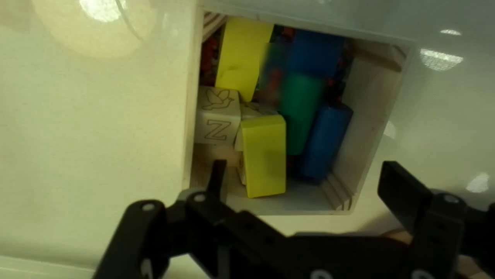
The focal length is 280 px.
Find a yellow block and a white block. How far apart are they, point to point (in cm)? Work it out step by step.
Yellow block: pixel (248, 32), depth: about 18.0 cm
White block: pixel (219, 107), depth: about 18.9 cm
Gap across the image: about 5.1 cm
Depth gap = 18.9 - 18.0 = 0.9 cm
Total distance = sqrt(gap across the image^2 + depth gap^2) = sqrt(5.1^2 + 0.9^2) = 5.2 cm
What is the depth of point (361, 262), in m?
0.084
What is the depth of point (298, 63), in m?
0.197
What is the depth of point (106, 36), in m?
0.186
